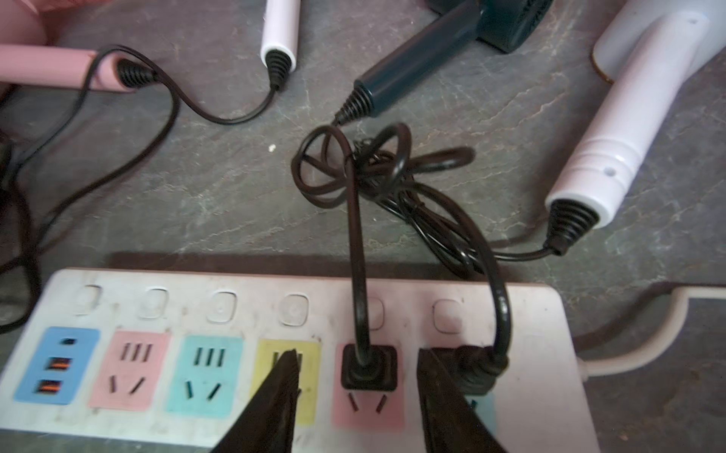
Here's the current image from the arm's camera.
### Report fingertip-to-power strip range.
Around 123 mm

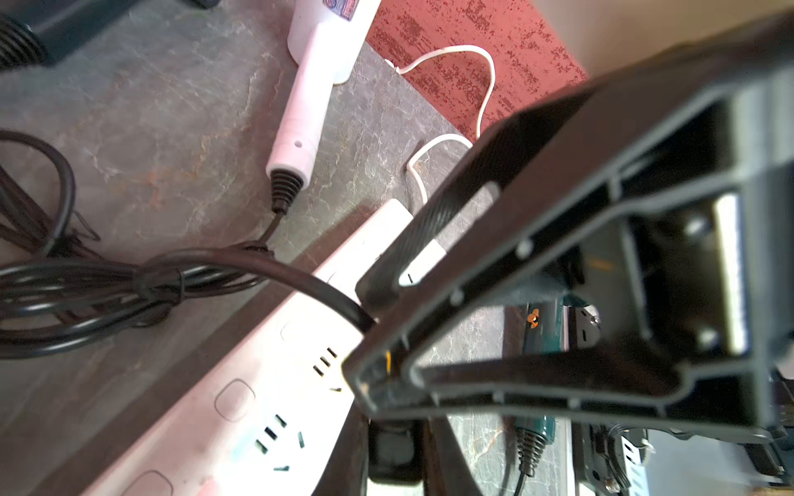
### Report fingertip-to-white power strip at pixel (246, 438) range.
Around 90 mm

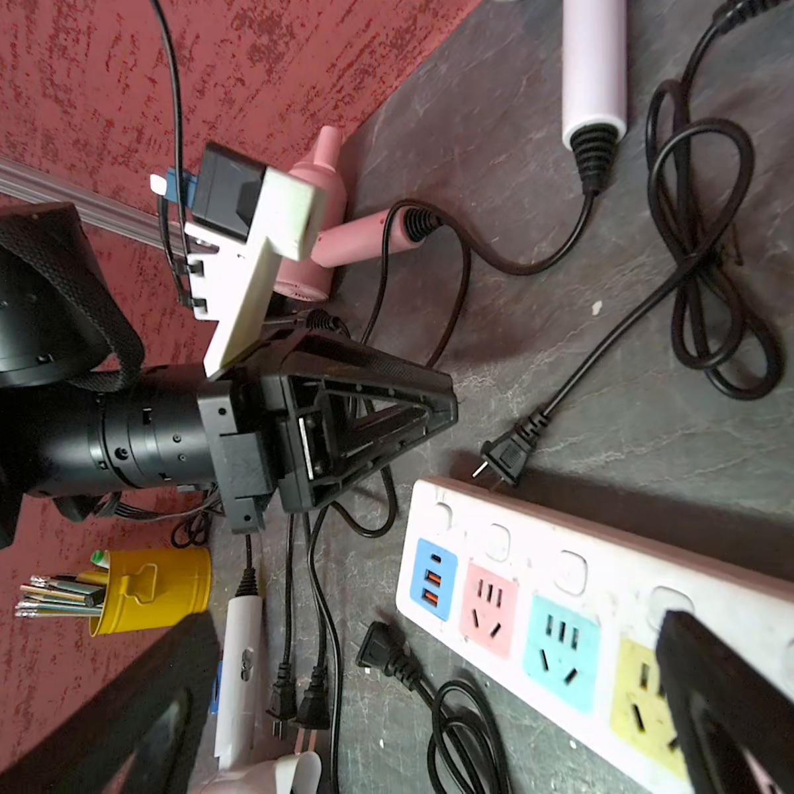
### Report fingertip-to-power strip range.
Around 122 mm

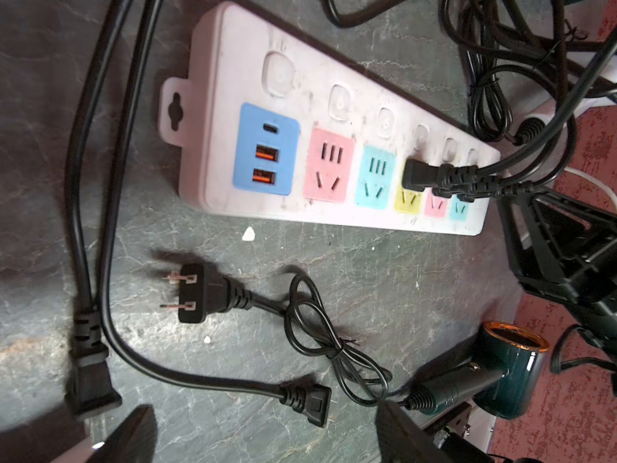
### Report fingertip-to-plug at pixel (211, 292) range.
Around 71 mm

